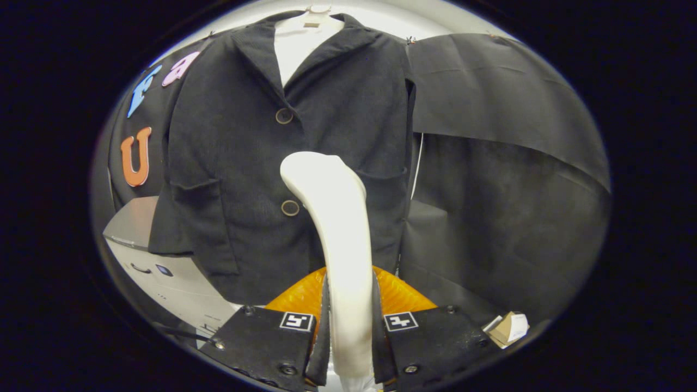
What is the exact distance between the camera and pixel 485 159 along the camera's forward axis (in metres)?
0.509

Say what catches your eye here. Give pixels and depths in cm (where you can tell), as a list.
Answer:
- garment steamer [341, 233]: 11.8 cm
- white shirt [291, 46]
- hanger [318, 15]
- dark jacket [245, 163]: 17.4 cm

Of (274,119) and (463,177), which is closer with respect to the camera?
(274,119)

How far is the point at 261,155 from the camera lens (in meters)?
0.181

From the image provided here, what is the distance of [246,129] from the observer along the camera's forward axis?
162mm

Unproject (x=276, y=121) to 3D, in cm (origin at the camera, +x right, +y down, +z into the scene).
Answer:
(-9.0, -10.4, 17.4)

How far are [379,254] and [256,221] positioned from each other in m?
0.215

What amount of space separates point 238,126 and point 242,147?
32mm

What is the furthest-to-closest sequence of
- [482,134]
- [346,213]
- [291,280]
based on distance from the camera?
[482,134], [291,280], [346,213]

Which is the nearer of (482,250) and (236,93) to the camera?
(236,93)

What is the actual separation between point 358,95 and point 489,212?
0.693m

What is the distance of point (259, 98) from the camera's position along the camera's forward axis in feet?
0.497

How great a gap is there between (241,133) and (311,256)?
0.216 metres

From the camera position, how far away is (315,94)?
188 millimetres

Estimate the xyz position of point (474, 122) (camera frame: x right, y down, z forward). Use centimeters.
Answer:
(43.5, -31.2, 45.7)

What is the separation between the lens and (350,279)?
4.09 inches

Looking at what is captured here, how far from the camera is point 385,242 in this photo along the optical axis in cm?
29.2

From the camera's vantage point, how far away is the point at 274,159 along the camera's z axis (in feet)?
0.620
